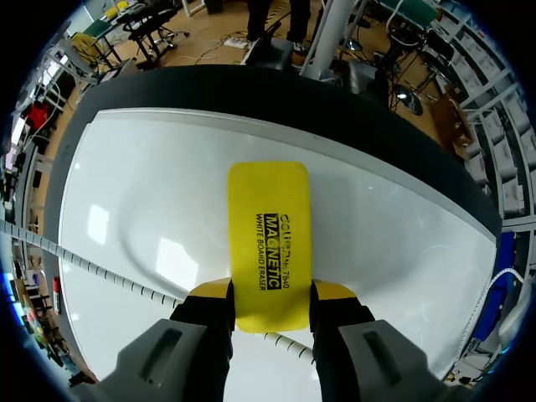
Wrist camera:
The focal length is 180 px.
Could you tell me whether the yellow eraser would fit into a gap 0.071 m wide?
Yes.
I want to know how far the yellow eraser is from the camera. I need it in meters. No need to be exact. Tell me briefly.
Maybe 0.09 m.
